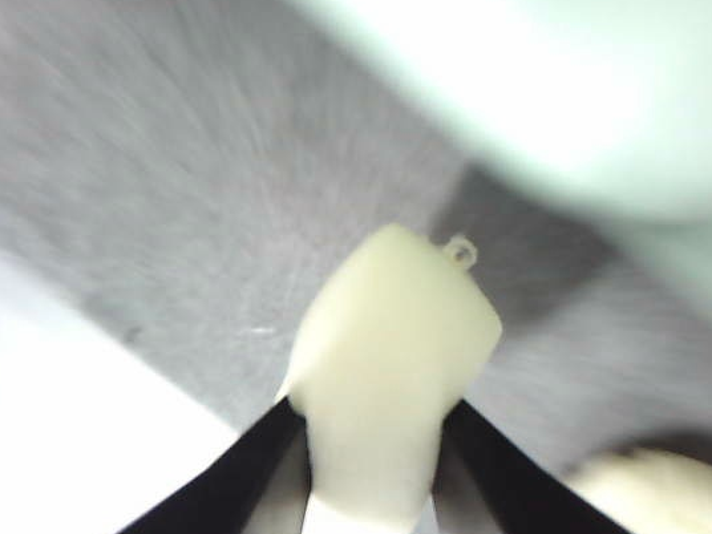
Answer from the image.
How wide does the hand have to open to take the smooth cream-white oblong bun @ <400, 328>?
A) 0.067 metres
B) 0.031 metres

B) 0.031 metres

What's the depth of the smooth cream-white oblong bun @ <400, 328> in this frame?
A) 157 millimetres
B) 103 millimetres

B) 103 millimetres

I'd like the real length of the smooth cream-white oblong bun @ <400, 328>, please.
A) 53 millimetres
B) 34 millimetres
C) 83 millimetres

A) 53 millimetres

